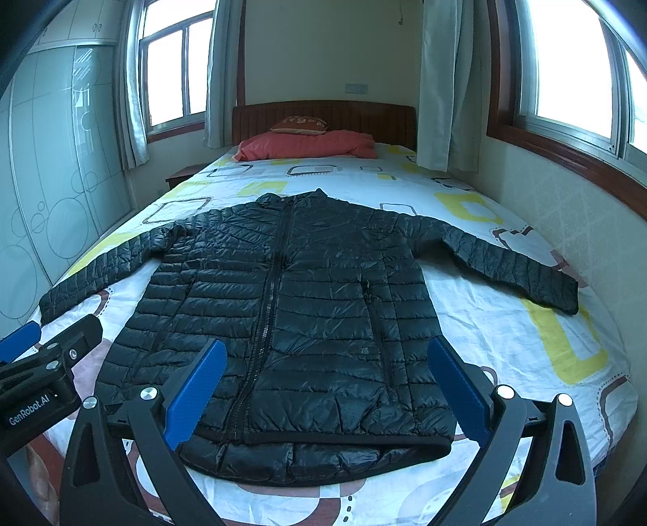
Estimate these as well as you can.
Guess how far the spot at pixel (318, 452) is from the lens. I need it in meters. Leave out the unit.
0.19

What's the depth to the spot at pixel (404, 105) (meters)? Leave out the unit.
1.58

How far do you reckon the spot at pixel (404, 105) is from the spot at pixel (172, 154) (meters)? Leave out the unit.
2.07

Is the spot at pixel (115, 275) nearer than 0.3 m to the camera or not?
no

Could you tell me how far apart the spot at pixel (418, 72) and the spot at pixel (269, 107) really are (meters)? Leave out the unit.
1.21

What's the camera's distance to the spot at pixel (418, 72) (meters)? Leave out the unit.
1.36

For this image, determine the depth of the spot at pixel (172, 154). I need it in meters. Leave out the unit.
1.77

